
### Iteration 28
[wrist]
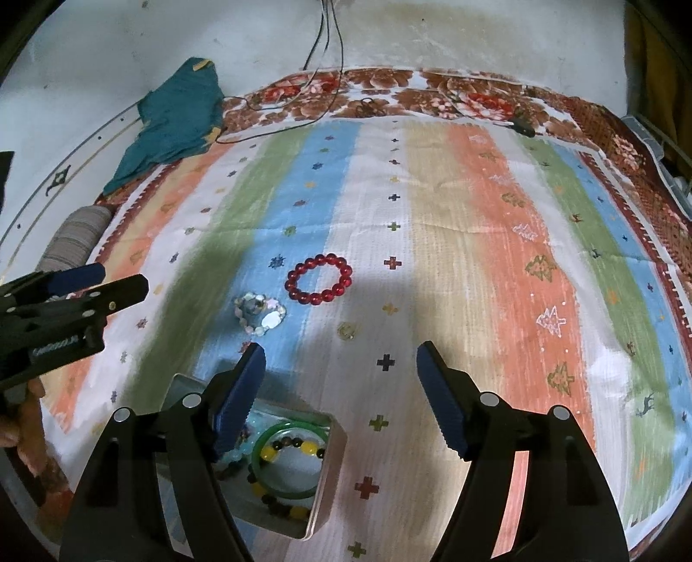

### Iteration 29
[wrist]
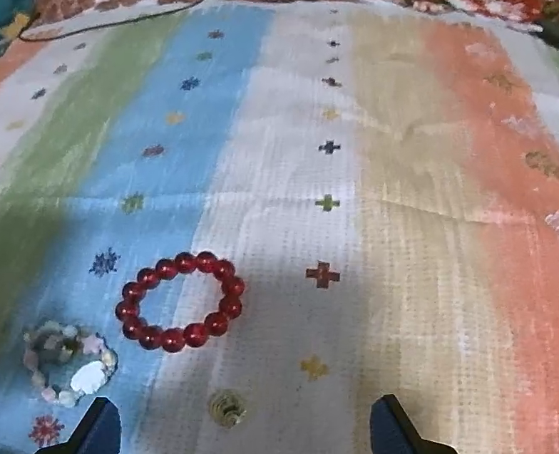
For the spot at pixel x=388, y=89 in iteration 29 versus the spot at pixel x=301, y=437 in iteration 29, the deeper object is the spot at pixel x=388, y=89 in iteration 29.
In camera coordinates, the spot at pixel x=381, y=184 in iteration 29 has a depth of 30.9 cm.
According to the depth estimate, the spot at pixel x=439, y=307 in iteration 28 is 25.9 cm from the camera.
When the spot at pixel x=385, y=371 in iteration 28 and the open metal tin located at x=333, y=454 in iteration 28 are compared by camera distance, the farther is the spot at pixel x=385, y=371 in iteration 28.
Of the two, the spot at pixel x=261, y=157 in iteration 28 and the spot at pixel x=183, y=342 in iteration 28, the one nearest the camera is the spot at pixel x=183, y=342 in iteration 28.
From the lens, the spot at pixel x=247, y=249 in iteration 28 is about 35.1 cm away.
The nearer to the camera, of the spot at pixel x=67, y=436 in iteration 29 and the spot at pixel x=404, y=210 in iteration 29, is the spot at pixel x=67, y=436 in iteration 29.
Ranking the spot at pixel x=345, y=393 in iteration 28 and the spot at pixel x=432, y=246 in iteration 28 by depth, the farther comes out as the spot at pixel x=432, y=246 in iteration 28.
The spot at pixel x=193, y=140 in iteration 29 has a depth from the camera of 35.8 cm.
